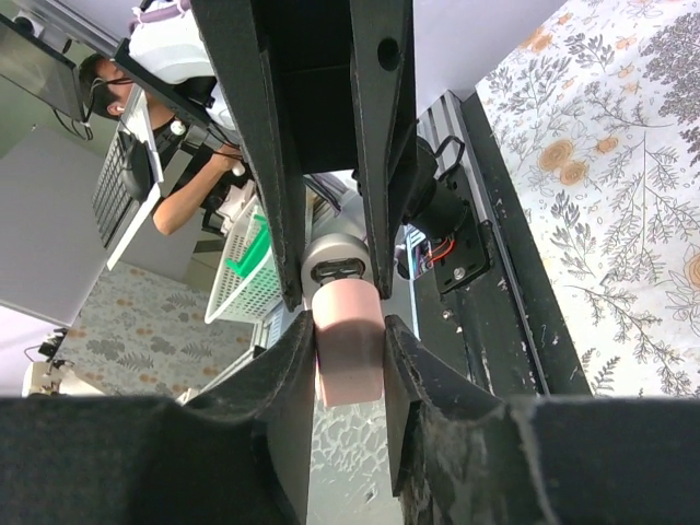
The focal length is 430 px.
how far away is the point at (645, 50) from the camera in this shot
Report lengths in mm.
Somewhere near 436 millimetres.
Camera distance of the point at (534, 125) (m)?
Depth: 0.521 metres.
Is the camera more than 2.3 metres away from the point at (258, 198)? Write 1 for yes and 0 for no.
0
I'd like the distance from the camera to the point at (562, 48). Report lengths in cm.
The camera is 54.5 centimetres from the point at (562, 48).
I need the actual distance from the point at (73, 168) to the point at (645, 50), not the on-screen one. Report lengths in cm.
It's about 232.7 centimetres.
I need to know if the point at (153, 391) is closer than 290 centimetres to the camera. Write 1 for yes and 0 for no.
1
